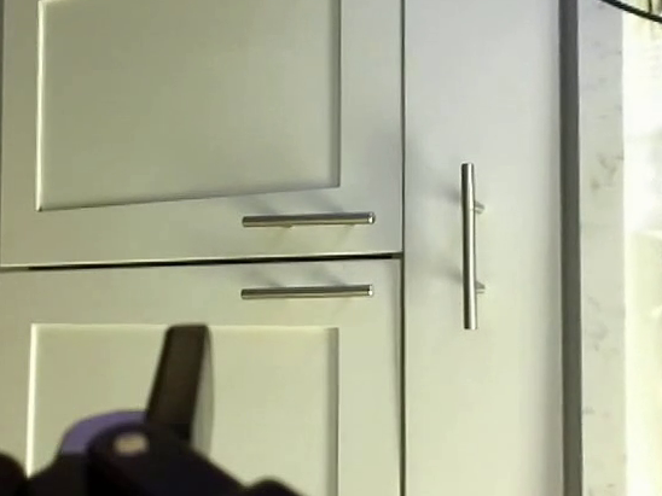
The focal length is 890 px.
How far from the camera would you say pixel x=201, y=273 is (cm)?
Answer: Approx. 102.1 centimetres
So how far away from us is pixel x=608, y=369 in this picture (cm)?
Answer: Approx. 77.6 centimetres
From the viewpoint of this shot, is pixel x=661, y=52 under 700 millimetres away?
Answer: No
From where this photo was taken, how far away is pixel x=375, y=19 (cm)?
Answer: Approx. 92.7 centimetres
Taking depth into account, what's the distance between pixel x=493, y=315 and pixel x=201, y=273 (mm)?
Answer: Approx. 355 millimetres
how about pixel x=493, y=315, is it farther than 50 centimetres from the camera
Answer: Yes
